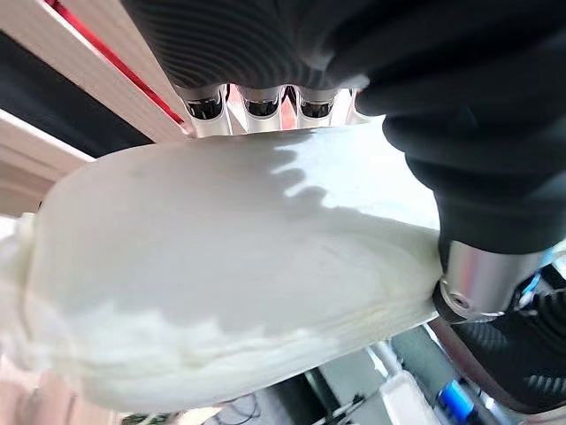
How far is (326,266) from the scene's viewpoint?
90 mm

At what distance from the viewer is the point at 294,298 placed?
8.6 cm

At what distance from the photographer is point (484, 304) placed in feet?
0.268

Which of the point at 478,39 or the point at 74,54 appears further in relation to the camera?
the point at 74,54

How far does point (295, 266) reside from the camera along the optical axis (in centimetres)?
8.9

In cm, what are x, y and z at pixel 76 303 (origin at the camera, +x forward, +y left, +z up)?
(7.9, 6.0, -2.1)

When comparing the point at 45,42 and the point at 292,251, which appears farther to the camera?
the point at 45,42

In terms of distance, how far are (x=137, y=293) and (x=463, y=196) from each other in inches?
3.58

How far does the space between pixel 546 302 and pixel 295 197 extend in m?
0.143

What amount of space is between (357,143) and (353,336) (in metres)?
0.075

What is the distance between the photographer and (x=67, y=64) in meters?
0.297

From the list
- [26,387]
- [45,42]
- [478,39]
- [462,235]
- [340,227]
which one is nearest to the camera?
[478,39]

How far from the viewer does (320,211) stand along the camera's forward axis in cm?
9.7

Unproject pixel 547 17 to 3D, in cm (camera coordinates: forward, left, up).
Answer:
(3.9, -3.8, 3.1)

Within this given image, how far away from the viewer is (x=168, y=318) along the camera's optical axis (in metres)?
0.079

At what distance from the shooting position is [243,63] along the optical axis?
0.249ft

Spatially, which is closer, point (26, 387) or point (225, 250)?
point (225, 250)

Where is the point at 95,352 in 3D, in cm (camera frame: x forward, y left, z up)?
(7.4, 5.2, -3.3)

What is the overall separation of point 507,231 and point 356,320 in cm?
4.9

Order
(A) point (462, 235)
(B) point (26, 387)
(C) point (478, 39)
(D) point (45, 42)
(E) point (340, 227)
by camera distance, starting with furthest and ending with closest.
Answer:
(B) point (26, 387), (D) point (45, 42), (E) point (340, 227), (A) point (462, 235), (C) point (478, 39)

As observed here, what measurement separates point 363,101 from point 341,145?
45 millimetres

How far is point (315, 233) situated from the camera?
9.4 cm

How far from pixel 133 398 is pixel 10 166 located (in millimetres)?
458
